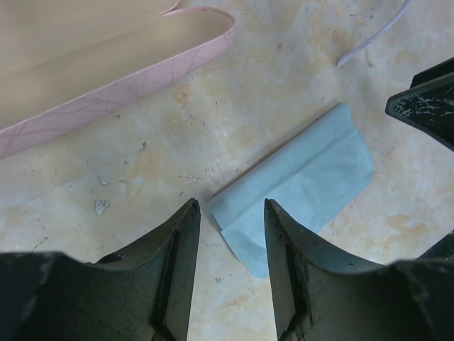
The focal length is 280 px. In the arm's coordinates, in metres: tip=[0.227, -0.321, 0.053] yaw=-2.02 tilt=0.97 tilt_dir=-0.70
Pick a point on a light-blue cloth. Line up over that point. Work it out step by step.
Light-blue cloth: pixel (317, 173)
Going straight down, the gripper lands at: (215, 203)
Offset right in the picture ≈ 0.083 m
Offset up in the picture ≈ 0.021 m
Picture right, in the arm's axes = (cos(yaw), sin(yaw)) = (cos(-2.02), sin(-2.02)) = (-0.434, -0.901)
Picture up, in the arm's axes = (-sin(yaw), cos(yaw)) = (0.901, -0.434)
Move = offset right · picture right + offset up · picture up = 0.083 · (-0.434, -0.901) + 0.021 · (0.901, -0.434) = (-0.017, -0.084) m
New position = tip + move = (0.227, -0.321) + (-0.017, -0.084) = (0.210, -0.405) m
Length of the move = √((-0.017)² + (-0.084)²) = 0.086 m
Lined up before moving (within 0.02 m)? 0.086 ≥ 0.02, so no
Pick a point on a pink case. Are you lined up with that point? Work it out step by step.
Pink case: pixel (72, 114)
Going straight down, the gripper lands at: (215, 203)
Offset right in the picture ≈ -0.075 m
Offset up in the picture ≈ 0.040 m
Picture right, in the arm's axes = (cos(yaw), sin(yaw)) = (cos(-2.02), sin(-2.02)) = (-0.434, -0.901)
Picture up, in the arm's axes = (-sin(yaw), cos(yaw)) = (0.901, -0.434)
Move = offset right · picture right + offset up · picture up = -0.075 · (-0.434, -0.901) + 0.040 · (0.901, -0.434) = (0.069, 0.050) m
New position = tip + move = (0.227, -0.321) + (0.069, 0.050) = (0.296, -0.271) m
Length of the move = √(0.069² + 0.050²) = 0.085 m
Lined up (within 0.02 m)? 0.085 ≥ 0.02, so no
